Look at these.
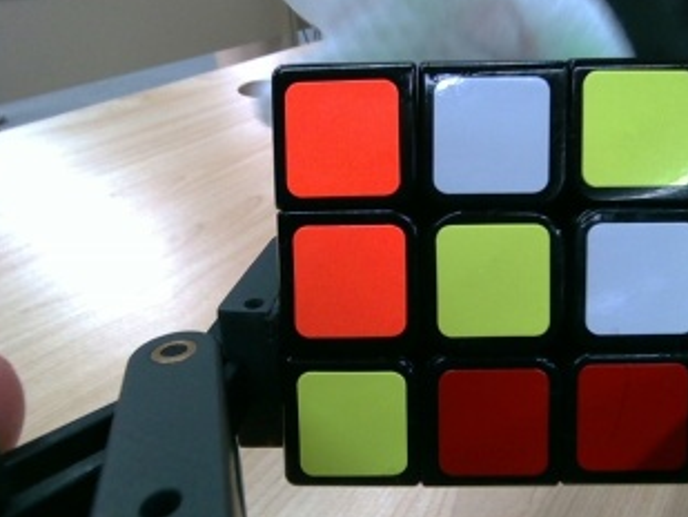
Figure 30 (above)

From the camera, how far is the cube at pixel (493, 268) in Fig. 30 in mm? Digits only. 68
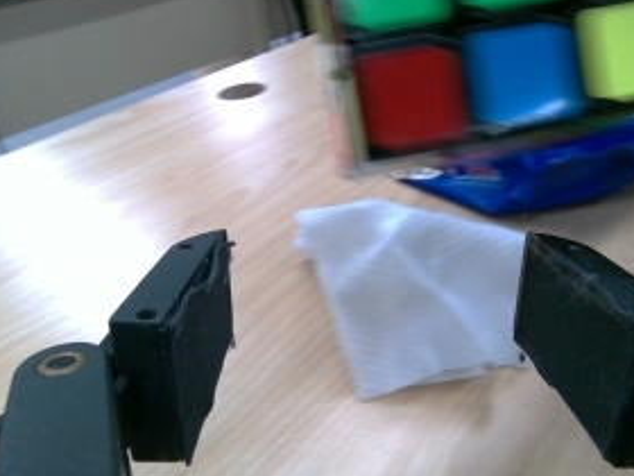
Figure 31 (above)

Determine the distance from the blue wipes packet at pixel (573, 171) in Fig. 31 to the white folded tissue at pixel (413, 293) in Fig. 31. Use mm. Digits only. 109
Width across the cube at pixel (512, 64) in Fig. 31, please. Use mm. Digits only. 23
